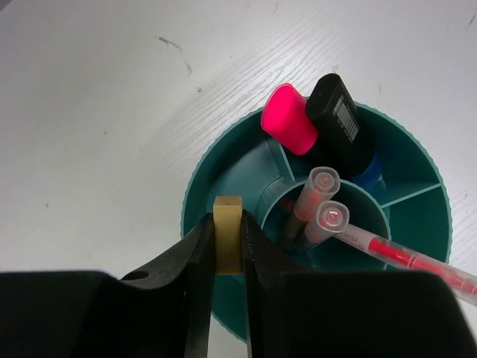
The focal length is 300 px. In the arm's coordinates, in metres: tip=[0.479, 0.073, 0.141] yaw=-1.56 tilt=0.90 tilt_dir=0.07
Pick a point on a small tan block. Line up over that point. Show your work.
Small tan block: at (229, 212)
Going straight down, the gripper lands at: (229, 219)
Error right in the picture ≈ 0.002 m
Error up in the picture ≈ 0.005 m
Picture right, in the arm's axes = (cos(yaw), sin(yaw)) = (cos(-1.56), sin(-1.56)) = (0.011, -1.000)
Picture up, in the arm's axes = (-sin(yaw), cos(yaw)) = (1.000, 0.011)
Move = error right * picture right + error up * picture up = 0.002 * (0.011, -1.000) + 0.005 * (1.000, 0.011) = (0.005, -0.002) m
Target = tip + move = (0.479, 0.073) + (0.005, -0.002) = (0.484, 0.071) m
Length of the move = sqrt(0.005^2 + (-0.002)^2) = 0.005 m
Lined up to begin with (within 0.02 m)? 0.005 < 0.02, so yes
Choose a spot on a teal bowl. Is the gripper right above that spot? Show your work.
Teal bowl: at (218, 169)
Going straight down, the gripper lands at: (229, 219)
Error right in the picture ≈ -0.015 m
Error up in the picture ≈ 0.028 m
Picture right, in the arm's axes = (cos(yaw), sin(yaw)) = (cos(-1.56), sin(-1.56)) = (0.011, -1.000)
Picture up, in the arm's axes = (-sin(yaw), cos(yaw)) = (1.000, 0.011)
Move = error right * picture right + error up * picture up = -0.015 * (0.011, -1.000) + 0.028 * (1.000, 0.011) = (0.028, 0.015) m
Target = tip + move = (0.479, 0.073) + (0.028, 0.015) = (0.507, 0.088) m
Length of the move = sqrt(0.028^2 + 0.015^2) = 0.032 m
Lined up (within 0.02 m)? 0.032 >= 0.02, so no
